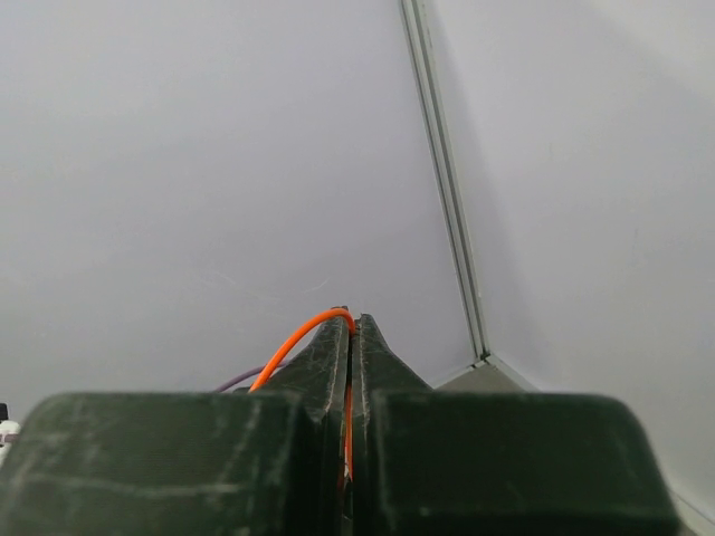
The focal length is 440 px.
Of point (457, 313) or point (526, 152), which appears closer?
point (526, 152)

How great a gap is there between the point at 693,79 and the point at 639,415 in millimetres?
463

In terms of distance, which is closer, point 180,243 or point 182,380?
point 180,243

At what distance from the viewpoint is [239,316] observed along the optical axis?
31.70 inches

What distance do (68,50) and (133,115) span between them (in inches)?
4.35

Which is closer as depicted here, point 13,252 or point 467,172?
point 13,252

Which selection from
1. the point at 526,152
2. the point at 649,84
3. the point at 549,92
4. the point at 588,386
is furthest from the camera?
the point at 588,386

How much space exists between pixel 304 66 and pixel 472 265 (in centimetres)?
50.2

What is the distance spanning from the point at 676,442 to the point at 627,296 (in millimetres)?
214

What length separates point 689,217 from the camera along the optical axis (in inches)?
17.40

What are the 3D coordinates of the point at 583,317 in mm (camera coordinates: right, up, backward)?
(339, -76, -656)

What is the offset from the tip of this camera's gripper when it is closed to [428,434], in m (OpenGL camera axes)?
(0.008, 0.005, 0.117)

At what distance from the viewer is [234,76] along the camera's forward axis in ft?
2.238

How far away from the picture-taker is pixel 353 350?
107 mm

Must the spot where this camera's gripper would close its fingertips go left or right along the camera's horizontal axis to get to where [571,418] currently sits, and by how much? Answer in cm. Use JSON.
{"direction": "right", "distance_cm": 1.9}

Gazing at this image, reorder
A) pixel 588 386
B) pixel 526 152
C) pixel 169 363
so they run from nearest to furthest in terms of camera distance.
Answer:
pixel 526 152
pixel 588 386
pixel 169 363

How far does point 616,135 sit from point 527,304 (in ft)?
1.211

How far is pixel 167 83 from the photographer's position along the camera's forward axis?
2.149ft

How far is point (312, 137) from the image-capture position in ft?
2.459

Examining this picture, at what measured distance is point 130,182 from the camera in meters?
0.678

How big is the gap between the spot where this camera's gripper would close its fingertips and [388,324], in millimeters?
779

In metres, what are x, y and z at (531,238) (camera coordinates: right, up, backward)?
(0.276, 0.047, -0.699)

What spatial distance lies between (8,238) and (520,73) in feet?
2.538

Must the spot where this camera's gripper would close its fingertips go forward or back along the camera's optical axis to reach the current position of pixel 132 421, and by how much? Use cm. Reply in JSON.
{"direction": "back", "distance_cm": 11.6}

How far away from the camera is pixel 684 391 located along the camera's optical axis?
1.757 ft

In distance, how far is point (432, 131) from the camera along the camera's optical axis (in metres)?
0.807

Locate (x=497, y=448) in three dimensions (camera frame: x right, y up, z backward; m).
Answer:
(0.010, -0.013, -0.032)
